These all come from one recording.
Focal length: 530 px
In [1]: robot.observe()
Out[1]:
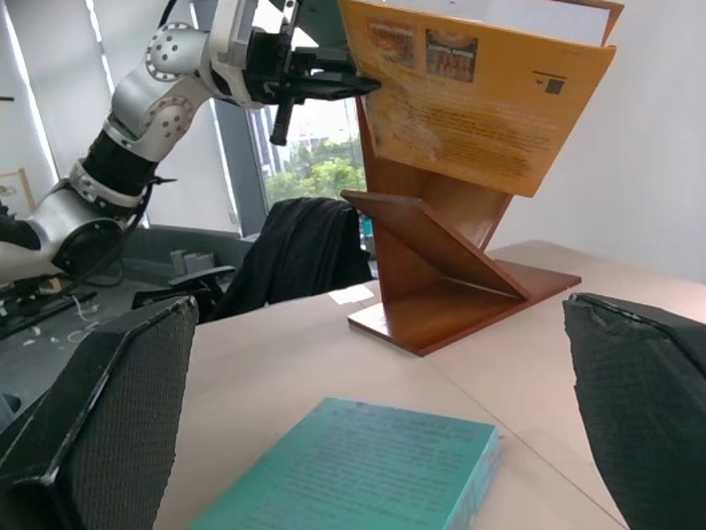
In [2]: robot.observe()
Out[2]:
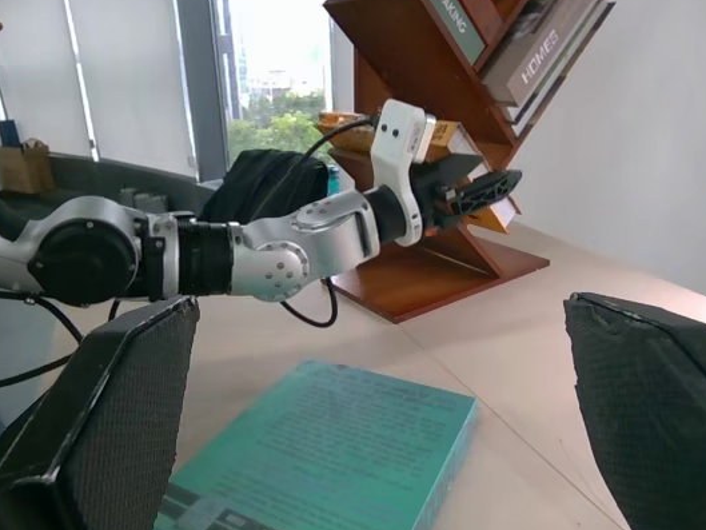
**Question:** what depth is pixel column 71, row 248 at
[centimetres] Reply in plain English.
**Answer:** In this image, the depth of pixel column 71, row 248 is roughly 32.9 centimetres.

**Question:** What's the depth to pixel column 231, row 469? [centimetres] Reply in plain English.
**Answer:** The depth of pixel column 231, row 469 is 36.1 centimetres.

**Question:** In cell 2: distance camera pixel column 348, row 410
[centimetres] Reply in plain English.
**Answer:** The range from the camera to pixel column 348, row 410 is 41.1 centimetres.

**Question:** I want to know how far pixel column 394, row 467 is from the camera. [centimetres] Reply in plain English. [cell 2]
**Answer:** From the lens, pixel column 394, row 467 is about 35.3 centimetres away.

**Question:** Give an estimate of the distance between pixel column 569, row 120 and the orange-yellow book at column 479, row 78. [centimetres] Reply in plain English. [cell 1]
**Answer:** The vector from pixel column 569, row 120 to the orange-yellow book at column 479, row 78 has a length of 7.6 centimetres.

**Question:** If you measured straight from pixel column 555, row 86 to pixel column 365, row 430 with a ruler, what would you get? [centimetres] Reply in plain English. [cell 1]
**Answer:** Between pixel column 555, row 86 and pixel column 365, row 430, the distance is 30.2 centimetres.

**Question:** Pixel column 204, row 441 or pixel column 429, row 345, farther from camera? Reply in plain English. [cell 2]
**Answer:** Ranking pixel column 204, row 441 and pixel column 429, row 345 by depth, the farther comes out as pixel column 429, row 345.

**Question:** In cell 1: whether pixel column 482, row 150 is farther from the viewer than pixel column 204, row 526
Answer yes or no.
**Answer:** Yes

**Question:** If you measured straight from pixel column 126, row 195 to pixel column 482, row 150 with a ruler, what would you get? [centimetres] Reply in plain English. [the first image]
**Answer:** Taking depth into account, pixel column 126, row 195 and pixel column 482, row 150 are 33.2 centimetres apart.

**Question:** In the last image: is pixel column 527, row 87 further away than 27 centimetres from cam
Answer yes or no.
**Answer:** Yes

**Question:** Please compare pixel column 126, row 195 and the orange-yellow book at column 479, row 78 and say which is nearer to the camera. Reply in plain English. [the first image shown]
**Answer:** Out of pixel column 126, row 195 and the orange-yellow book at column 479, row 78, closest to the camera is the orange-yellow book at column 479, row 78.

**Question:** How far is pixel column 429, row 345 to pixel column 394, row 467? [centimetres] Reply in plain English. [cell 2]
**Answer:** Pixel column 429, row 345 and pixel column 394, row 467 sit about 20.8 centimetres from each other.

